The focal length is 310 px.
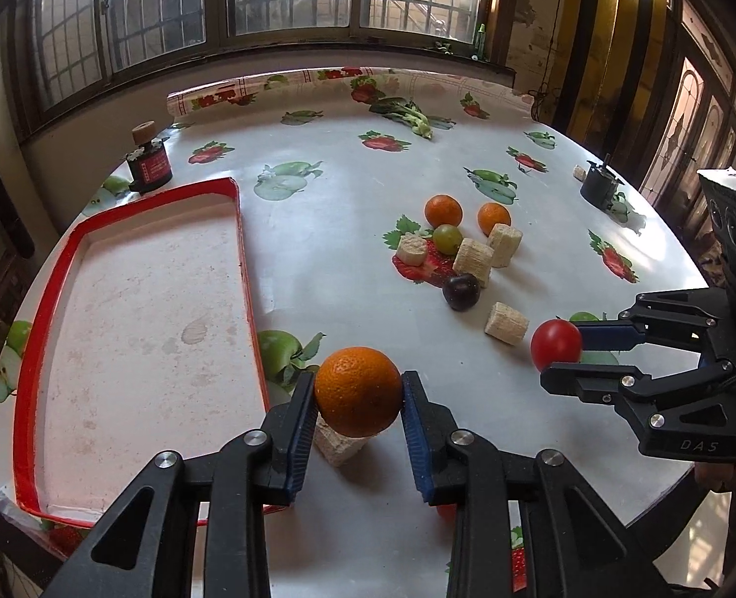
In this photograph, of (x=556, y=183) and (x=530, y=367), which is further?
(x=556, y=183)

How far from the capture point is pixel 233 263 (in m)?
0.237

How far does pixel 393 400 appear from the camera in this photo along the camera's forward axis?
10.8 centimetres

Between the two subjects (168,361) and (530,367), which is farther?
(530,367)

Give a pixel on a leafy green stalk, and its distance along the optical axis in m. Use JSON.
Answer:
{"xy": [410, 112], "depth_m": 0.477}

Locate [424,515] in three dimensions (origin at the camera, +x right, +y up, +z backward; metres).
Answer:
(0.031, -0.116, -0.132)

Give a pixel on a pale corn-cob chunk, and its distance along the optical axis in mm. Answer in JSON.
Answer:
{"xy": [341, 449], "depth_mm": 134}

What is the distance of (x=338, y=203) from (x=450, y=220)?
115mm

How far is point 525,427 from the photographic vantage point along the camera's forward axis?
0.167 meters

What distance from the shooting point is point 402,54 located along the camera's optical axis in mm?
1018

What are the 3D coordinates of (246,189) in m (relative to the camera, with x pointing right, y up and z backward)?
(-0.138, 0.126, -0.315)

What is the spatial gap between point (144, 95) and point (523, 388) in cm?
169.1

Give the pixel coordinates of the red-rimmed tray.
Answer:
(247, 273)

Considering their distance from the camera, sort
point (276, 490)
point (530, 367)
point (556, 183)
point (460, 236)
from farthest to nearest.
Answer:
point (556, 183)
point (460, 236)
point (530, 367)
point (276, 490)

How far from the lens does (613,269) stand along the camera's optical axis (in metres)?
0.284

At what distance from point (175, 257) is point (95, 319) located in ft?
0.311

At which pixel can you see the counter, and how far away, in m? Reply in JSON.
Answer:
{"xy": [353, 184], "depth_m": 0.330}

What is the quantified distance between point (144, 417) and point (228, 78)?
1420mm

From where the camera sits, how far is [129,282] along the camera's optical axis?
0.211 meters

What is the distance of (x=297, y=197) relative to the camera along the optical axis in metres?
0.305

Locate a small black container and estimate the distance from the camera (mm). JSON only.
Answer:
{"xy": [599, 187], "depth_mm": 364}

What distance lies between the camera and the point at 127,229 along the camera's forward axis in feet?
0.834
